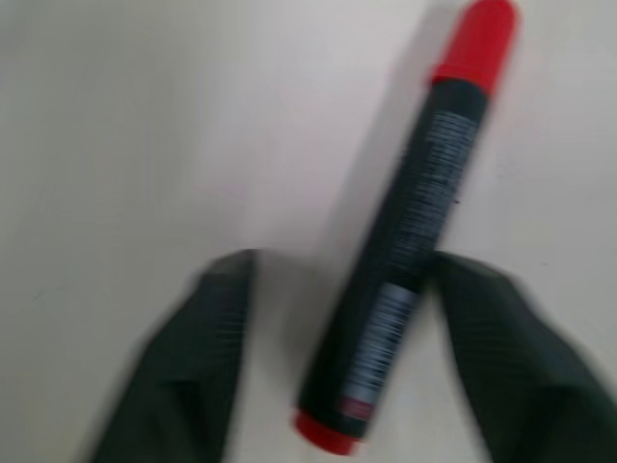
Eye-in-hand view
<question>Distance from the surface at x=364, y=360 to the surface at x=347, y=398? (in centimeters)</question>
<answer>About 0.9 cm, straight-line.</answer>
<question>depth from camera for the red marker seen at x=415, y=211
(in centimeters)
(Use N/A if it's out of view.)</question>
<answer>Approximately 9.0 cm.</answer>
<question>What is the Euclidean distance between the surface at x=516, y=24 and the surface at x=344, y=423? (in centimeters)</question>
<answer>It's about 10.9 cm.</answer>
